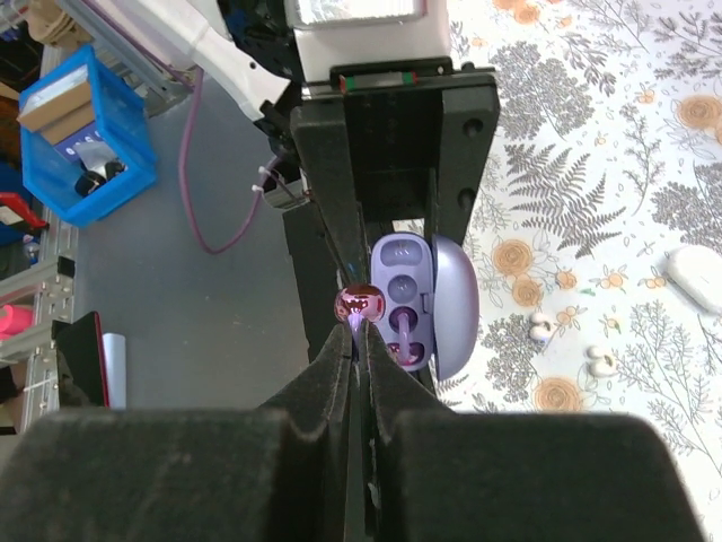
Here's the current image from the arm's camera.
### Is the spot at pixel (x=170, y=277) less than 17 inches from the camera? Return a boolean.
False

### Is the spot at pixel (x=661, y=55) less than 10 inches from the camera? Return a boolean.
False

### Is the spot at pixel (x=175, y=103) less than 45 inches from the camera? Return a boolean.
True

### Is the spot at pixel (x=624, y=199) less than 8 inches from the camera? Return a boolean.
False

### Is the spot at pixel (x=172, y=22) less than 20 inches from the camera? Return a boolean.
True

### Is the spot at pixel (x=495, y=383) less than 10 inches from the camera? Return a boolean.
False

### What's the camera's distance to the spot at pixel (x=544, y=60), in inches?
21 inches.

